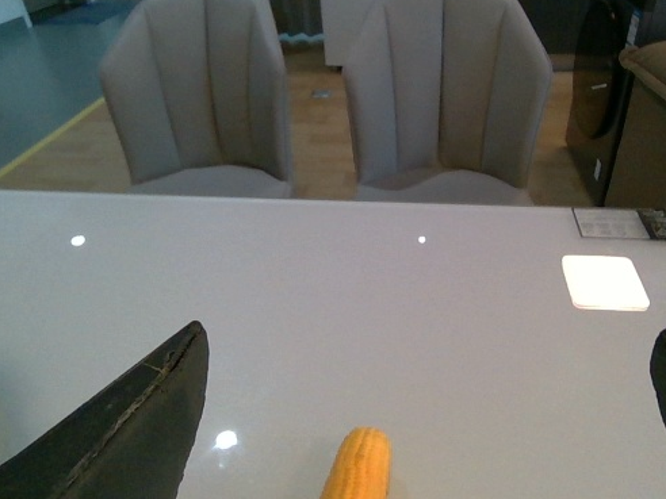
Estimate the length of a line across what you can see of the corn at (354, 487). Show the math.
Real size ≈ 4.4 cm
Opposite edges: (327, 481), (387, 496)
Size in the image = √((387 − 327)² + (496 − 481)²) = 62 px
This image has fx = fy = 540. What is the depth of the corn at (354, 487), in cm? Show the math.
Distance = focal length × real size / size in the image = 540 × 4.4 / 62 = 38.3 cm
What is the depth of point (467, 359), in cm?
55.3
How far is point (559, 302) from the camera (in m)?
0.628
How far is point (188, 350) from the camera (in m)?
0.091
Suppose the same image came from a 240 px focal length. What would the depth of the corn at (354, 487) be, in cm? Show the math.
Distance = focal length × real size / size in the image = 240 × 4.4 / 62 = 17.0 cm
